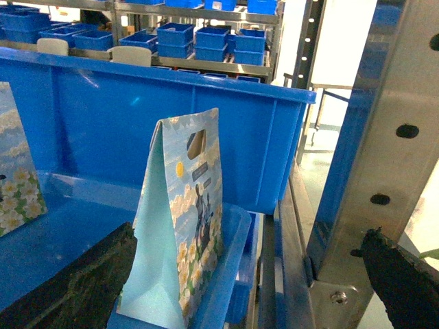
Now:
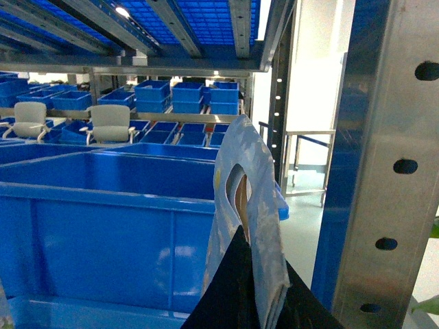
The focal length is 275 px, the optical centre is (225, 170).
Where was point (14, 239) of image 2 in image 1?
[37, 112]
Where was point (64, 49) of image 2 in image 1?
out of view
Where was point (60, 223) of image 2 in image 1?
[80, 96]
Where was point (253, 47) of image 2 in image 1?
out of view
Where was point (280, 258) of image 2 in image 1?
on the gripper
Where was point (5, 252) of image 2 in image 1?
[30, 125]
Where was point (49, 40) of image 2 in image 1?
out of view
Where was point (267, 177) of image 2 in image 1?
moved
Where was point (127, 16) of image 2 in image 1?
out of view
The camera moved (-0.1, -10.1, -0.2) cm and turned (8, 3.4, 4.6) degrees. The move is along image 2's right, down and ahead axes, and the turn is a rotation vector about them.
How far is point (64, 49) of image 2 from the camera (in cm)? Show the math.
Same point in image 1: out of view, so can't triangulate
Depth ≈ 90.6 cm
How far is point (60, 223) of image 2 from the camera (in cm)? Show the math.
Same point in image 1: (80, 96)
Lens distortion: small
With the camera's turn undone = (80, 96) rotated by (-8, -3.4, -4.6) degrees = (58, 147)
Parallax in y = 147 - 223 = -76 px
Pixels from centre = 147 - 170 = -23 px
Depth = (focal length × move down - pixels from centre × move ahead) / parallax = (275 × (-10.1) - (-23) × (-0.2)) / (-76) = (-2777.5 - 4.6) / (-76) = -2782.1 / (-76) = 36.6 cm
